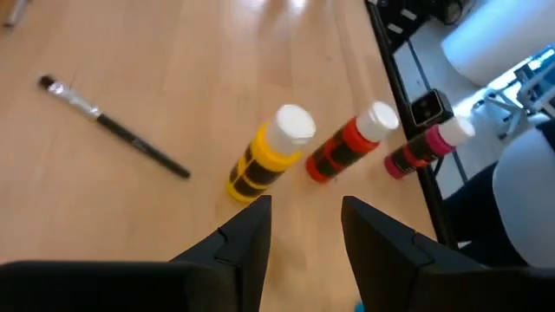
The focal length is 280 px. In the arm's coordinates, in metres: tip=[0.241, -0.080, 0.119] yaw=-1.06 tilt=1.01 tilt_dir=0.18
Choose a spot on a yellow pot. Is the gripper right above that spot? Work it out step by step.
Yellow pot: pixel (270, 153)
Spot straight below the gripper: (214, 271)
Error right in the picture ≈ 0.007 m
Error up in the picture ≈ 0.060 m
Picture right, in the arm's axes = (cos(yaw), sin(yaw)) = (cos(-1.06), sin(-1.06)) = (0.489, -0.872)
Picture up, in the arm's axes = (-sin(yaw), cos(yaw)) = (0.872, 0.489)
Move = error right · picture right + error up · picture up = 0.007 · (0.489, -0.872) + 0.060 · (0.872, 0.489) = (0.056, 0.023) m
Target = tip + move = (0.241, -0.080) + (0.056, 0.023) = (0.297, -0.057) m
Length of the move = √(0.056² + 0.023²) = 0.061 m
Lined up (within 0.02 m)? 0.061 ≥ 0.02, so no
